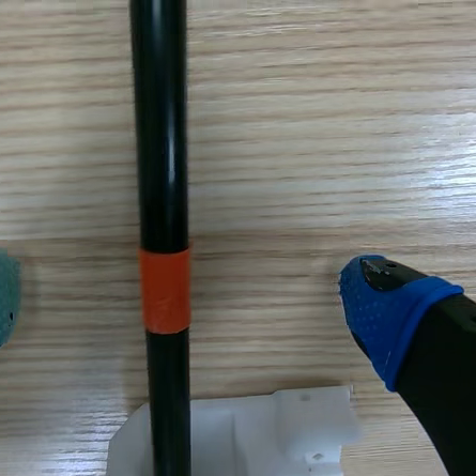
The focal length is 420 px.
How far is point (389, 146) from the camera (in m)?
0.122
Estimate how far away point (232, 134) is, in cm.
11.8
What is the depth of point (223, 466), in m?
0.146
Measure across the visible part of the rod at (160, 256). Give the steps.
Actual size ≈ 1.2 cm
Edge pixels: (139, 257), (188, 256)
Size in pixels = sqrt((188 - 139)^2 + (257 - 256)^2) = 49 px
